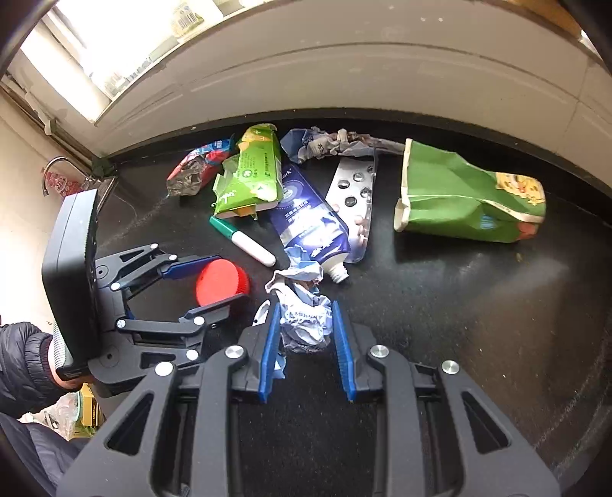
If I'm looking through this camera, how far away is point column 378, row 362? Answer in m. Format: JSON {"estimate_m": 0.074}
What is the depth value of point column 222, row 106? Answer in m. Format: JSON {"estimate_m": 0.253}
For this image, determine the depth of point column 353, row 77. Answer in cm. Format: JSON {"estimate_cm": 16.7}
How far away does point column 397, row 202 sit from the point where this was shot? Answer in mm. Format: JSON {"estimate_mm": 182}
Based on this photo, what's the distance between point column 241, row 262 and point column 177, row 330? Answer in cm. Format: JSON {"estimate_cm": 9.8}
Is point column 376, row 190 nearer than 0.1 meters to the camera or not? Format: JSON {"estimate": false}
